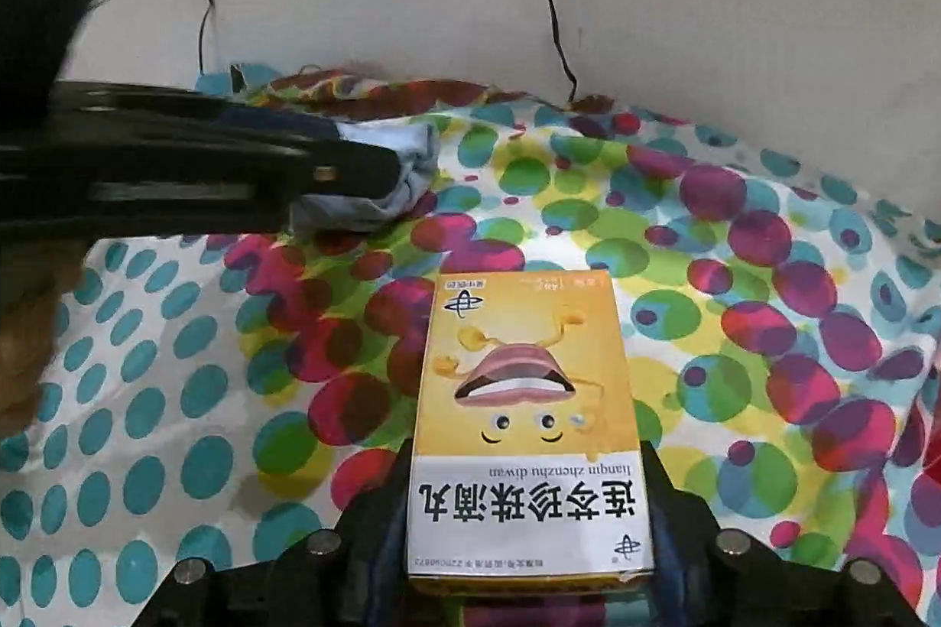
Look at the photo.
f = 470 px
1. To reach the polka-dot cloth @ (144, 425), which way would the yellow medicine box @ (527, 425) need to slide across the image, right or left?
Left
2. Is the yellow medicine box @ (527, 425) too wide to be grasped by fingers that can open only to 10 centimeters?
Nope
